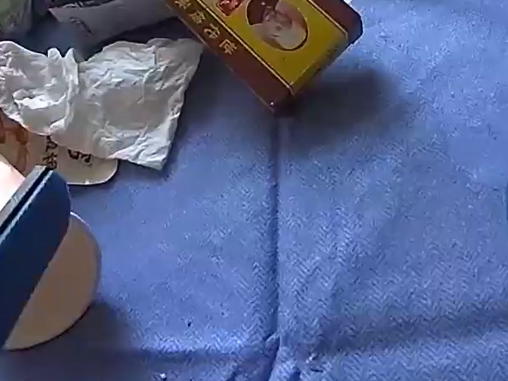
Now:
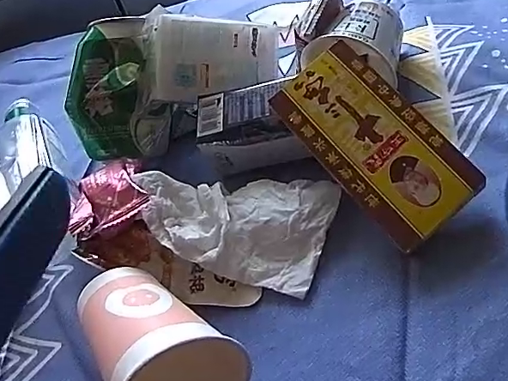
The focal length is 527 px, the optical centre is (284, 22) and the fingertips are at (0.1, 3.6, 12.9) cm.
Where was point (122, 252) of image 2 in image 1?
out of view
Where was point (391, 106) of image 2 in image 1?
out of view
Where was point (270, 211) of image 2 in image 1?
[123, 72]
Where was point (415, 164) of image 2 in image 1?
[276, 2]
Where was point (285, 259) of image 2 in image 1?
[140, 126]
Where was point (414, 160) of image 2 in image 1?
out of view
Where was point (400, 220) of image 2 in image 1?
[261, 68]
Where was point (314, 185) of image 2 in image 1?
[173, 43]
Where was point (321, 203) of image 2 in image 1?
[179, 61]
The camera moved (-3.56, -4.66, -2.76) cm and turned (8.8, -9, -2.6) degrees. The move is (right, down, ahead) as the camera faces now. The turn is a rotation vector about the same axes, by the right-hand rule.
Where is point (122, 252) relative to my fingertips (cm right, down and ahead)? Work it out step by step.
In image 1: out of view, so can't triangulate
Estimated depth ≈ 29.3 cm
Right of the camera ≈ -10.1 cm
Down from the camera ≈ 14.3 cm
From the fingertips = (right, down, depth) − fingertips = (-10.1, 14.3, 29.3) − (0.1, 3.6, 12.9) = (-10.2, 10.7, 16.4) cm
If I closed now, would that point be between the fingertips? no
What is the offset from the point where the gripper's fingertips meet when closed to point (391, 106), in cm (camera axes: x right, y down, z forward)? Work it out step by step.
In image 1: out of view, so can't triangulate
Estimated depth ≈ 28.6 cm
Right of the camera ≈ 5.9 cm
Down from the camera ≈ 4.7 cm
From the fingertips = (right, down, depth) − fingertips = (5.9, 4.7, 28.6) − (0.1, 3.6, 12.9) = (5.8, 1.1, 15.7) cm
If I closed now, would that point be between the fingertips? no
